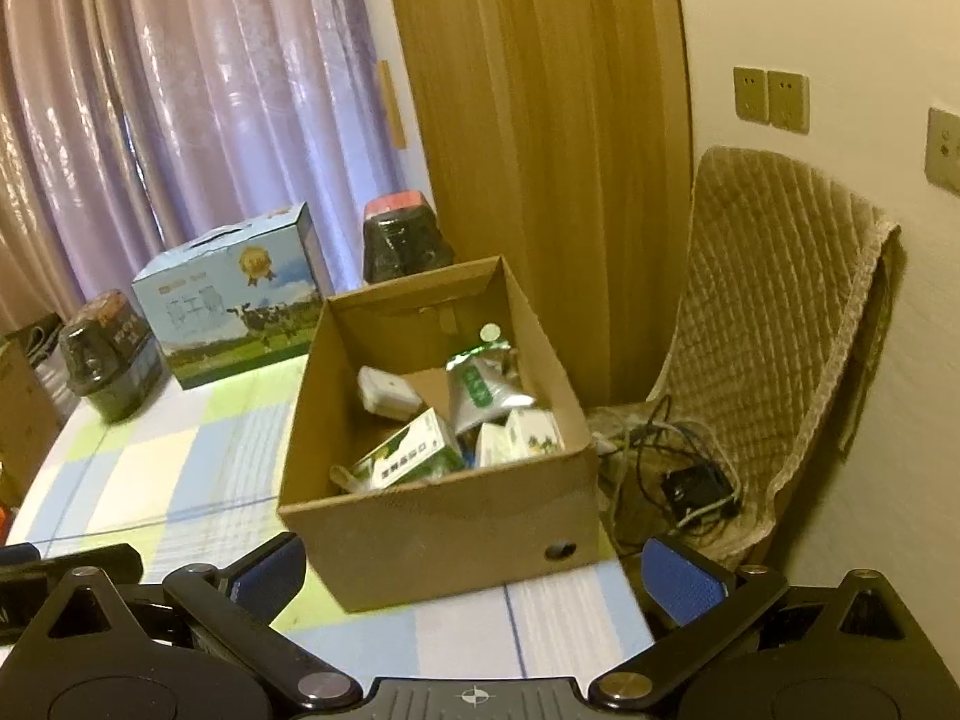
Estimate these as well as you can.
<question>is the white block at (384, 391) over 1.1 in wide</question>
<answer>Yes.</answer>
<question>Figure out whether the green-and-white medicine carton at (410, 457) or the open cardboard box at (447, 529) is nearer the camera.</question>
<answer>open cardboard box</answer>
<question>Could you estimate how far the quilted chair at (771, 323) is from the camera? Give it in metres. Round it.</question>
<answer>0.67</answer>
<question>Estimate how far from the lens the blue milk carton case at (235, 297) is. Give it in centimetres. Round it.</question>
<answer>66</answer>
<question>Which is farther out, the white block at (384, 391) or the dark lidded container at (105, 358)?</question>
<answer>dark lidded container</answer>
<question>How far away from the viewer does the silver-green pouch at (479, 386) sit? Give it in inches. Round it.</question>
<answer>20</answer>
